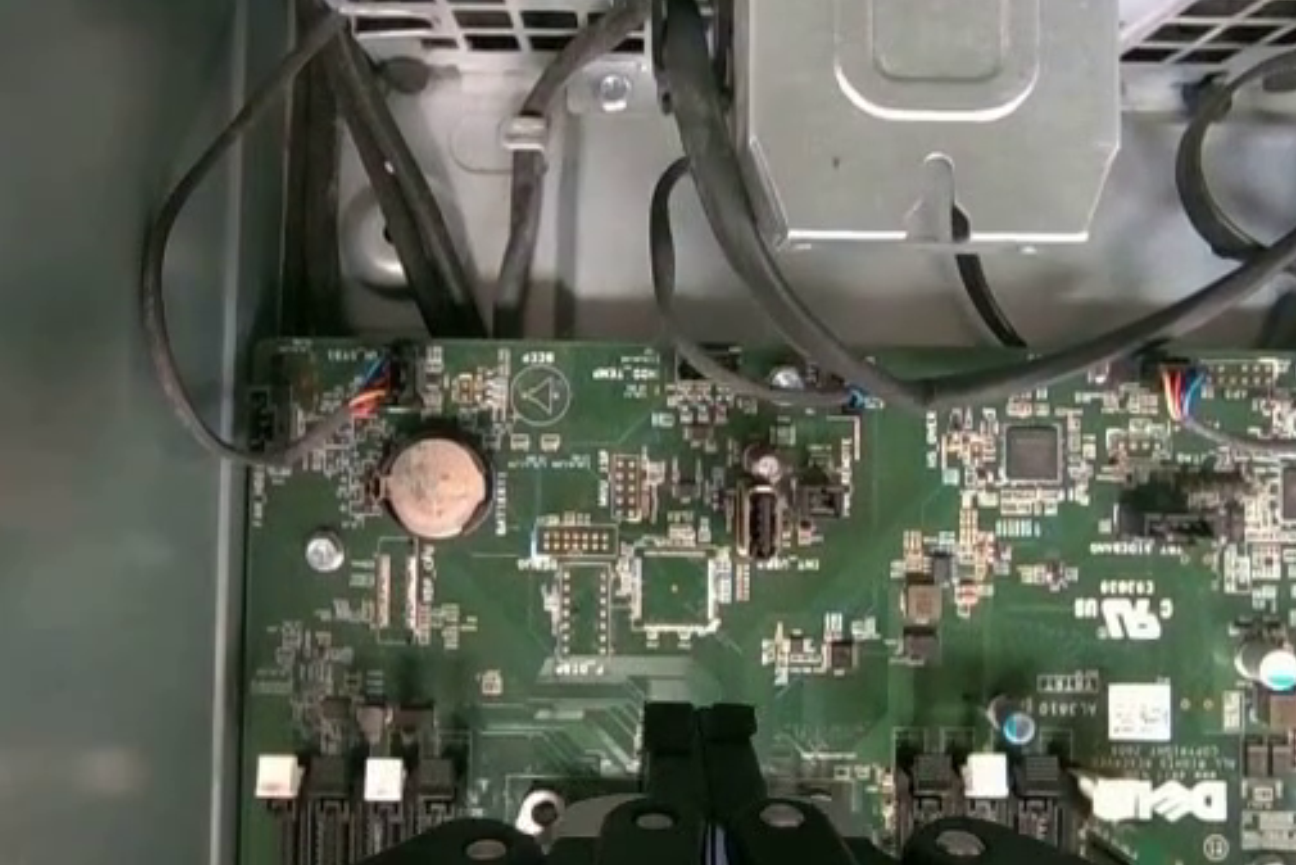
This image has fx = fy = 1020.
- Estimate the coin battery's real width, not how big it looks in the image. Report lengths in centimeters. Round it. Leave out the unit.
= 2
- What's the z-distance of the coin battery from the camera in centimeters? Round it. Leave out the unit.
= 20
